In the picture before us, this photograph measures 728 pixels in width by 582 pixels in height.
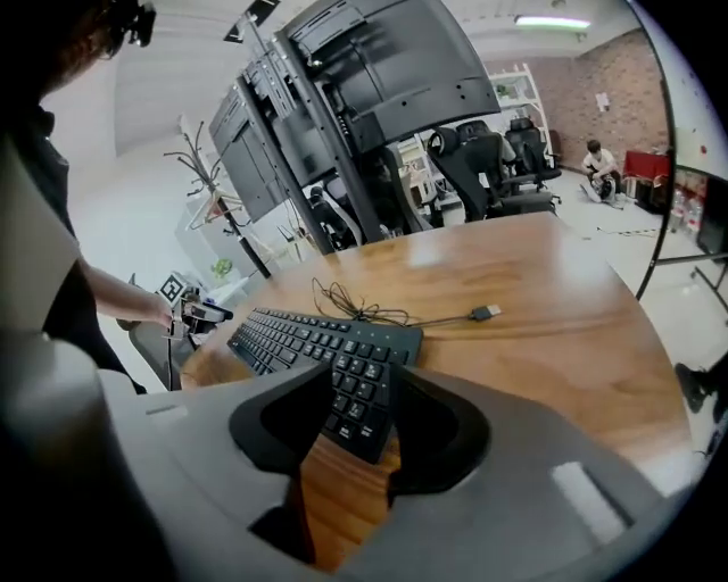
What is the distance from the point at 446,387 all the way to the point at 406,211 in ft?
3.280

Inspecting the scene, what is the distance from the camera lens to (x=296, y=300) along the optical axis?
0.415 meters

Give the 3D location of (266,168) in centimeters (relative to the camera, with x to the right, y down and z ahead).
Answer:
(-42.8, -51.9, 59.2)

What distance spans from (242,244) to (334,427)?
1.080 m

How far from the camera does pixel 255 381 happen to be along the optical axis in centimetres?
6.6

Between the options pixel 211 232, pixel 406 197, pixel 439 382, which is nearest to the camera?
pixel 439 382

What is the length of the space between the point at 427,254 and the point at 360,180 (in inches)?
11.26

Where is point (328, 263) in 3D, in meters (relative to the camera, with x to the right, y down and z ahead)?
(-0.119, -0.081, 0.532)

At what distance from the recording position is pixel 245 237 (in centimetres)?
86.2

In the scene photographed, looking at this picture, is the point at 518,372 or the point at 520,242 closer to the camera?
the point at 518,372

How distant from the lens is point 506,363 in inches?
4.94

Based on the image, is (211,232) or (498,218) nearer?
(498,218)

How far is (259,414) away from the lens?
4.5 cm

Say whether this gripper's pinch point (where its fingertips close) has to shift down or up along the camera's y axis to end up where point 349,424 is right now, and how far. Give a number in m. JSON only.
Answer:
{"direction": "down", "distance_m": 0.064}

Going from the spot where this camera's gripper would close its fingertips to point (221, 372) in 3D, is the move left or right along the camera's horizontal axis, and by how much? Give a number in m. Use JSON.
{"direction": "left", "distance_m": 0.319}

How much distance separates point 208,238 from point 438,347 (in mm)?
1624

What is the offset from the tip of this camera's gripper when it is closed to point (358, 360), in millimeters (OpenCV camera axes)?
(0, 23, 65)

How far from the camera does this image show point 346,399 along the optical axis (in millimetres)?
143

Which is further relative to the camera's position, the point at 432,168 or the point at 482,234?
the point at 432,168

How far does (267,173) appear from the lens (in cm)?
60.4

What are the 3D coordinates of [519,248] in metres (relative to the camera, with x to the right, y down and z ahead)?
(0.250, -0.066, 0.221)

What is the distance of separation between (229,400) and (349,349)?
148 mm

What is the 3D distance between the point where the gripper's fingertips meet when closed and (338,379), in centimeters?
7.3

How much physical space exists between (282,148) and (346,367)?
0.735m

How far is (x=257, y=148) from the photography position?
1.770ft

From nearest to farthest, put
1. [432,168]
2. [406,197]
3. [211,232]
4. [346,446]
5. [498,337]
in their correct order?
[346,446] → [498,337] → [406,197] → [211,232] → [432,168]

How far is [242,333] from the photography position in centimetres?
33.8
